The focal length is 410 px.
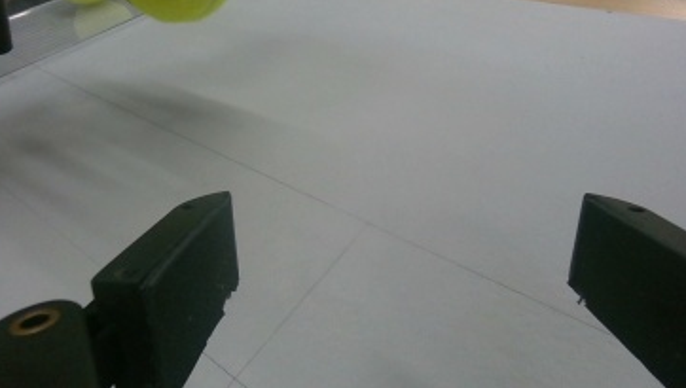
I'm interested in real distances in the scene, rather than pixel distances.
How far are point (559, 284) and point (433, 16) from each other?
28.1 cm

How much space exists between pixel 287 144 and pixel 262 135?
0.070 ft

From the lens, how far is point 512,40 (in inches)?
12.62

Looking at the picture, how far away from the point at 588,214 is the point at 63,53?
0.476 m

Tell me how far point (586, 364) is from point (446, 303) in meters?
0.056

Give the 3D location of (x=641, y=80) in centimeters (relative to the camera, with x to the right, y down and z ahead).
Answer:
(20.1, -7.6, 26.4)

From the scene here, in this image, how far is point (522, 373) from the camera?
150 mm

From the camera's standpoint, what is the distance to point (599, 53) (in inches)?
11.50

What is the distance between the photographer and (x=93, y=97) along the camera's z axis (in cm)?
34.1

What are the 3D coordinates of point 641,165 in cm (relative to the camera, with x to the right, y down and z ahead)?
(16.1, -1.5, 21.2)

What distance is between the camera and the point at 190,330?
0.076m

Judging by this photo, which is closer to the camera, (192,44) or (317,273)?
(317,273)

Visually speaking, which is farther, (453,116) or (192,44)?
(192,44)

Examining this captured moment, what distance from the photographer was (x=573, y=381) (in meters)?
0.145

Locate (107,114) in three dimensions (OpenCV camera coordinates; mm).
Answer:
(-178, -60, 319)

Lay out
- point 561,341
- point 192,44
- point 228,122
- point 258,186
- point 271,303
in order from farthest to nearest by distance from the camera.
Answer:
point 192,44 > point 228,122 > point 258,186 > point 271,303 > point 561,341

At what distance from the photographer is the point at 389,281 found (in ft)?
0.608

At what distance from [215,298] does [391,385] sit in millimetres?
96

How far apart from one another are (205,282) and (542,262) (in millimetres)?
154

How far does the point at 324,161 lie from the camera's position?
9.79 inches

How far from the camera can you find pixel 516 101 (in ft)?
0.871

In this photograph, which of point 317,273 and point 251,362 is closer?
point 251,362

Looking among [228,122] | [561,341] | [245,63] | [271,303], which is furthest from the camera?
[245,63]
